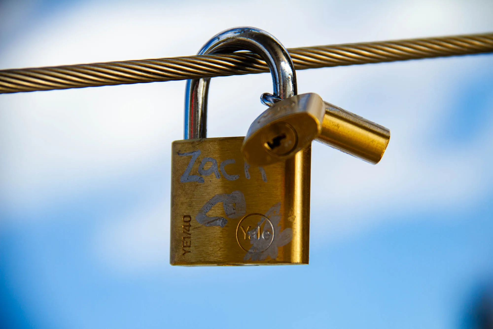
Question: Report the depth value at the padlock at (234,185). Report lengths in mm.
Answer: 225 mm

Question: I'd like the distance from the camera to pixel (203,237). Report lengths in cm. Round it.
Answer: 22 cm

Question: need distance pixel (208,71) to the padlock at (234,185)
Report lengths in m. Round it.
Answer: 0.04 m

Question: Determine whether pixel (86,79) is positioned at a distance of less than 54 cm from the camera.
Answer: yes

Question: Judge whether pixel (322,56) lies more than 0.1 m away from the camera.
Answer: yes

